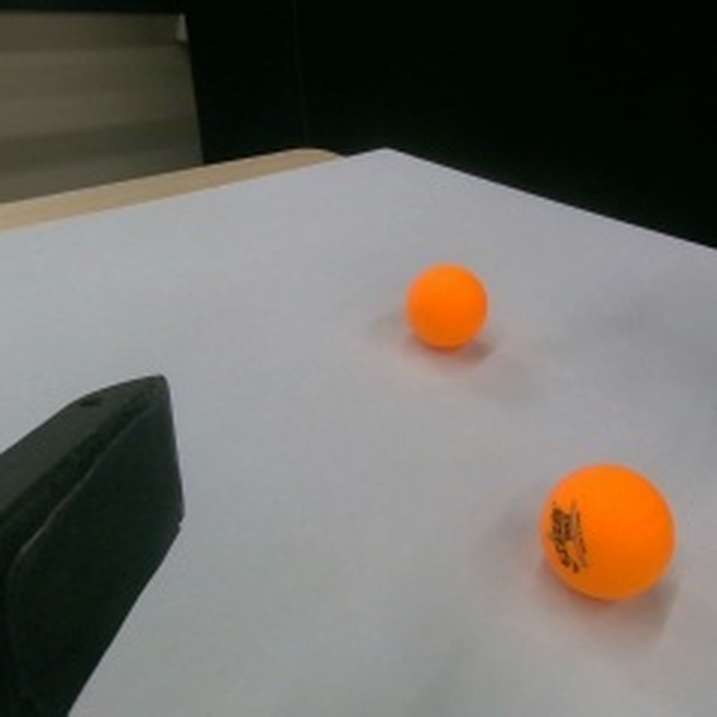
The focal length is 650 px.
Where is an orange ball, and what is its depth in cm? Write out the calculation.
Position in the image: (604, 527)
Edges: (558, 483), (655, 581)
Span in the image = √((655 − 558)² + (581 − 483)²) = 138 px
Real span ≈ 3.8 cm
Distance = focal length × real span / span in the image = 650 × 3.8 / 138 = 17.9 cm
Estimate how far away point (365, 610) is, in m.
0.189
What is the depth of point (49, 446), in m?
0.063
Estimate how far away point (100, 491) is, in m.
0.065
